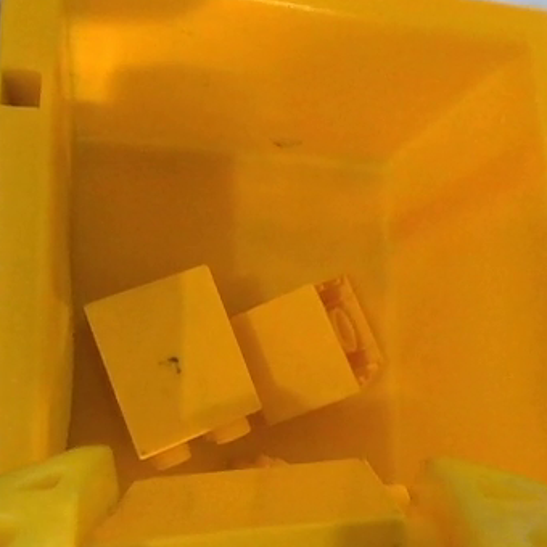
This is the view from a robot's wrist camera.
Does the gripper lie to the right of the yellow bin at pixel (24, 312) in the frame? yep
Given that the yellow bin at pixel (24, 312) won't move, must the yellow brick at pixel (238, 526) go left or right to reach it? left
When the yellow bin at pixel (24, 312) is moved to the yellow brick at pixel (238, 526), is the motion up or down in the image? down
